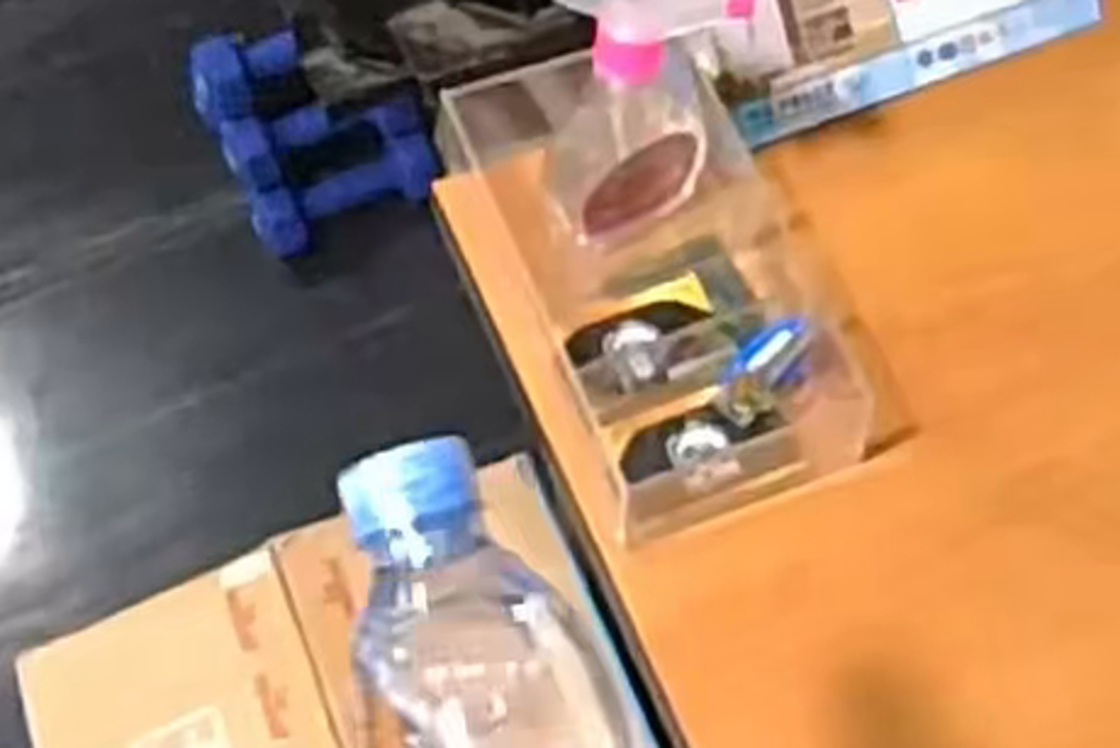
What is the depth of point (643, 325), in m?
0.791
